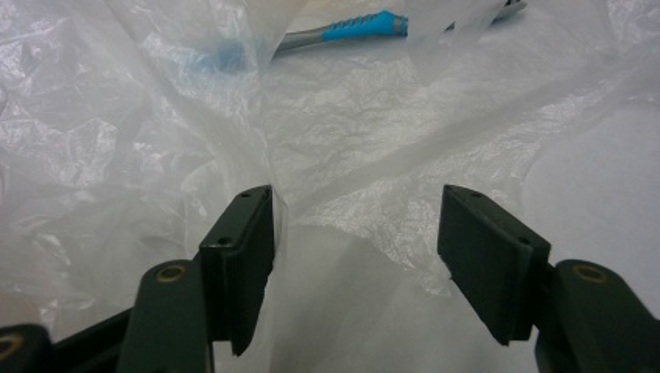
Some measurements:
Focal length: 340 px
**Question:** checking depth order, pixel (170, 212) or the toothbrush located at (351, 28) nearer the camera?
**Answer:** pixel (170, 212)

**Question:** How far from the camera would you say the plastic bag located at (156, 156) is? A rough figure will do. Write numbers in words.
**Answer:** seventeen centimetres

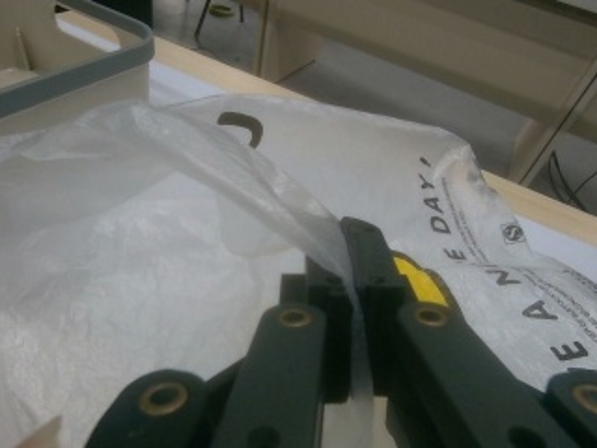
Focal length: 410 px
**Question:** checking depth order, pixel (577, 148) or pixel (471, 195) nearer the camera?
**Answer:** pixel (471, 195)

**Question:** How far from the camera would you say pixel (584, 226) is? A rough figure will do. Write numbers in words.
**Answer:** forty-three centimetres

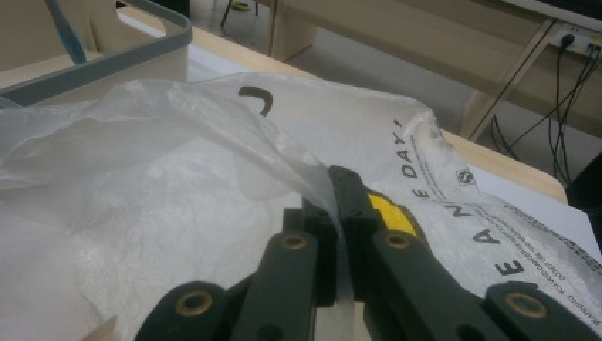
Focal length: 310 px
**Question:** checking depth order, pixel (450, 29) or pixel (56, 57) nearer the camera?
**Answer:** pixel (56, 57)

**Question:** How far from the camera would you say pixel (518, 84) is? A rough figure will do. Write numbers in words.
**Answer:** one hundred thirty-three centimetres

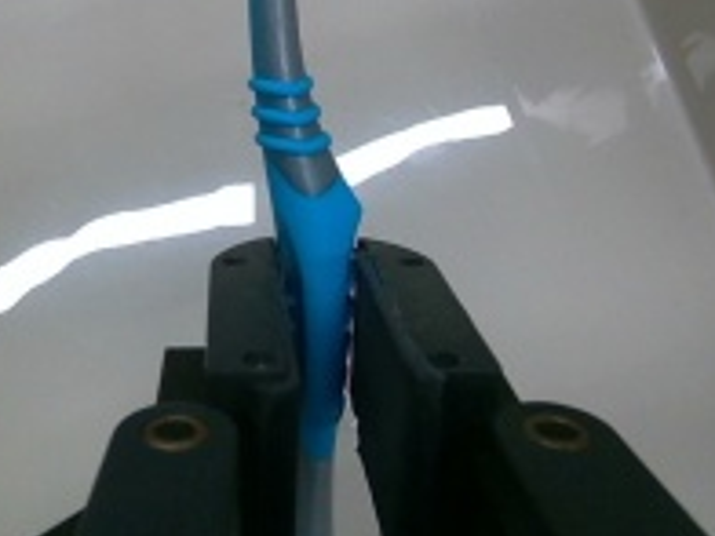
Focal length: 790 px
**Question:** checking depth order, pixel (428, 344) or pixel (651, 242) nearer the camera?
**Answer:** pixel (428, 344)

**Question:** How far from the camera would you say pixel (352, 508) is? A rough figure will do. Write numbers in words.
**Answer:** fifteen centimetres

